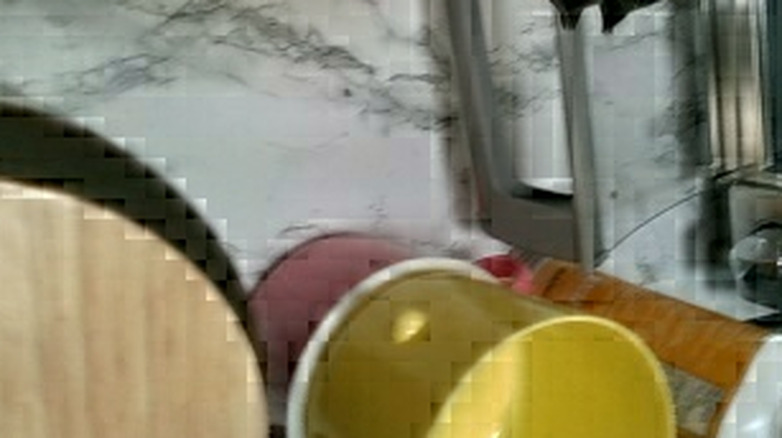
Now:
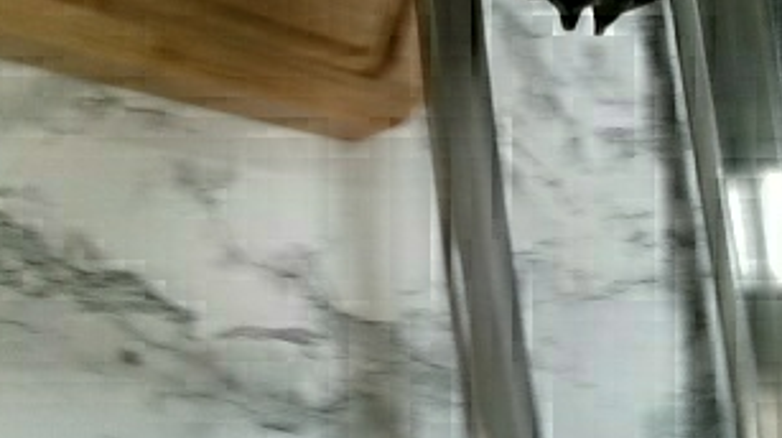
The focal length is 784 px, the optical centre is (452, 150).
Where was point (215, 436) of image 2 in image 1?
[390, 133]
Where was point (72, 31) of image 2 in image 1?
out of view
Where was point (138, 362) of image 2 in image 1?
[351, 95]
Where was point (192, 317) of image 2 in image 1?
[373, 69]
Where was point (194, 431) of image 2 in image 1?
[380, 131]
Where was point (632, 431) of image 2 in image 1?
[637, 130]
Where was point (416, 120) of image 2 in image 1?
out of view
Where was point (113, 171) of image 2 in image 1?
out of view
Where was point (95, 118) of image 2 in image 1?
out of view
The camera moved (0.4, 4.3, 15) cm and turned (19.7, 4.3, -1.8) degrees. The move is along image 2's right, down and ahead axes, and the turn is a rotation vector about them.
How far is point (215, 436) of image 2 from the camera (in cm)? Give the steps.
Match in image 1: (390, 133)
Lens distortion: small
With the camera's turn undone = (390, 133) rotated by (-19.7, -4.3, 1.8) degrees = (321, 410)
Shift in x = 321 - 215 = 106 px
Pixels from centre = 321 - 452 = -131 px
Depth = (focal length · move right - pixels from centre · move ahead) / shift = (784 · 0.4 - (-131) · 15) / 106 = (313.6 - (-1965)) / 106 = 2278.6 / 106 = 21.5 cm
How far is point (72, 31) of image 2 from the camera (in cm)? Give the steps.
Match in image 1: out of view, so can't triangulate
Estimated depth ≈ 18.8 cm
